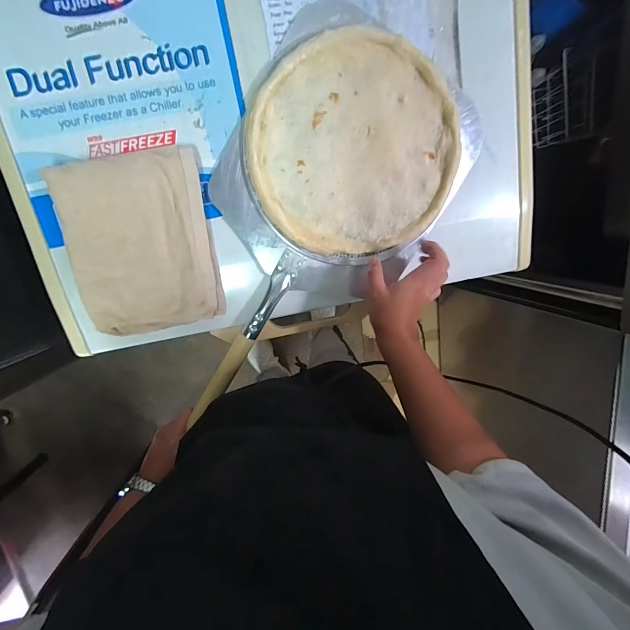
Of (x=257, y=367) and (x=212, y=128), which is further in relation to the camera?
(x=257, y=367)

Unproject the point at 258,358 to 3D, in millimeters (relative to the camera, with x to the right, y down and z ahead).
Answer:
(-217, 167, 1237)

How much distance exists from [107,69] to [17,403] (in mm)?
1433

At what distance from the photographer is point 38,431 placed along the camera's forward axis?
1309 millimetres

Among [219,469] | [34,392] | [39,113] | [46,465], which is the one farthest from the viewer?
[34,392]

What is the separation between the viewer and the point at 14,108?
402 millimetres

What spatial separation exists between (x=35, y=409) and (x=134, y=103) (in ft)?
4.905

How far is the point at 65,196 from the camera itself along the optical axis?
1.335ft

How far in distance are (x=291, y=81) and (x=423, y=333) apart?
3.505 ft

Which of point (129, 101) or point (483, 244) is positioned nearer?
point (129, 101)

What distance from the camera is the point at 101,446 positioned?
4.047ft

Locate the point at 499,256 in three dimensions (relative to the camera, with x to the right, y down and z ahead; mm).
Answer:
(291, -92, 506)

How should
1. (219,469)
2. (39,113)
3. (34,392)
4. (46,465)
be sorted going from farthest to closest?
1. (34,392)
2. (46,465)
3. (39,113)
4. (219,469)

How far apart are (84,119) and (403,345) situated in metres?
0.500

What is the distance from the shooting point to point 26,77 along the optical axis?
15.61 inches

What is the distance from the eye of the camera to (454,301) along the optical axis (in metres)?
1.255

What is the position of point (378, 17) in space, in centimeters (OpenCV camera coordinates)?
(8.1, -38.3, 41.2)

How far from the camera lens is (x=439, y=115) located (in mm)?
434

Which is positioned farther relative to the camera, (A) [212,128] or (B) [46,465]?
(B) [46,465]

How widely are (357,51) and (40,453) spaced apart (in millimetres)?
1700

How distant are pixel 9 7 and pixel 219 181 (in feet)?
0.985

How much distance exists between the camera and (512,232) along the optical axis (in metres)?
0.497

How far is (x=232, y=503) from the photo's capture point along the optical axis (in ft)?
0.825
